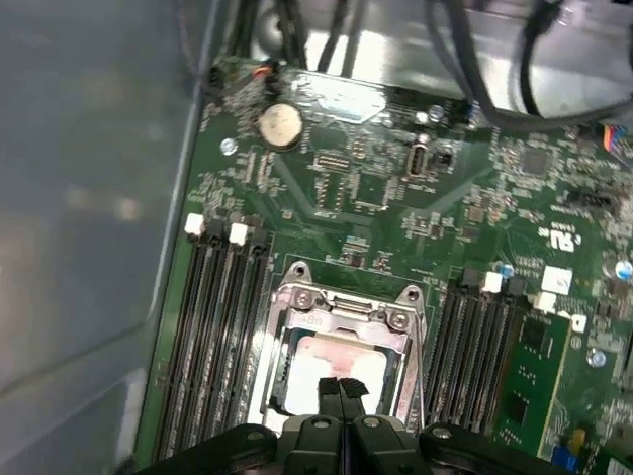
Can you tell how far the round silver coin battery seen at (280, 125) is from the camera (mm)? A rough figure will do.
189 mm
the cpu cover seen at (344, 298) vs pixel (225, 446), which is further away
The cpu cover seen at (344, 298)
How far is pixel (225, 446) to the round silver coin battery seen at (280, 125) (mm)? A rough figure will do.
139 mm
Is the camera closer to pixel (51, 389) than to pixel (599, 221)? (yes/no)
Yes
Say how far pixel (325, 436) is from the cpu cover seen at (344, 298). Give it in mm. A rough figure will do.
90 mm
How far off is pixel (325, 436) from whoever took this picture (mm)? A rough figure will do.
103 mm
How far into the scene is pixel (265, 189), counting from the camera (mm)? A rough figure will do.
196 mm
